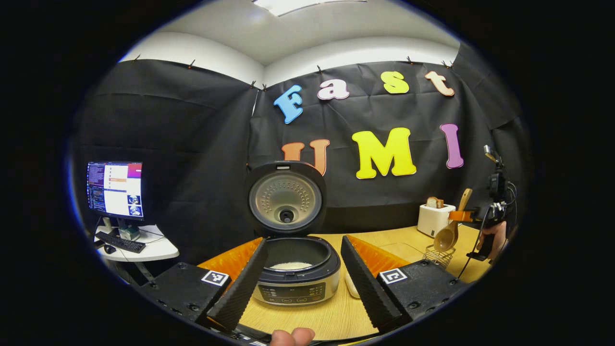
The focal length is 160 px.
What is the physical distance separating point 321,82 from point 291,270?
1180mm

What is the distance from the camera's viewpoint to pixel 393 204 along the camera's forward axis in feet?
2.23

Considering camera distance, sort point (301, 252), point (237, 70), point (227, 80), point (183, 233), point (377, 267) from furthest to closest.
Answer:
point (237, 70) > point (227, 80) > point (183, 233) > point (301, 252) > point (377, 267)

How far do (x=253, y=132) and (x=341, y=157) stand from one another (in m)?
0.69

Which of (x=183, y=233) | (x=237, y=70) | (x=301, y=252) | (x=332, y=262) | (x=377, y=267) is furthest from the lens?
(x=237, y=70)

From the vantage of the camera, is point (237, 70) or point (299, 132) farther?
point (237, 70)

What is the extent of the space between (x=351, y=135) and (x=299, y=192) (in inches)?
22.72

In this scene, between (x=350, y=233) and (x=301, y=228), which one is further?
(x=350, y=233)

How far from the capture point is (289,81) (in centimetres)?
104.2

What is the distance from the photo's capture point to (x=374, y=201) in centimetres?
72.2

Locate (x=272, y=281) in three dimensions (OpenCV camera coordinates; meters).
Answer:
(-0.056, 0.201, 0.190)

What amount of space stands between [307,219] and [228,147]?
0.82 metres

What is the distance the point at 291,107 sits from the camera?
99.8 centimetres

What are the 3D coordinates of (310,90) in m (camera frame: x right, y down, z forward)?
(0.027, -0.695, 0.951)

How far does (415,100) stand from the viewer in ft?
2.02

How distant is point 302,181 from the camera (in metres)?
0.37

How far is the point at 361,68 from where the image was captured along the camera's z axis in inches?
30.79

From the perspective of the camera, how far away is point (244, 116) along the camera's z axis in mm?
1036

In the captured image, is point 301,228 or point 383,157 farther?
point 383,157

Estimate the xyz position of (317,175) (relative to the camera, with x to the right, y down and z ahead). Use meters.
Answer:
(0.026, 0.001, 0.358)

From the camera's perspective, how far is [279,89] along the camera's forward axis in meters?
1.07

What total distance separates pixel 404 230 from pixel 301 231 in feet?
1.96

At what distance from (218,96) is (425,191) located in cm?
145.3
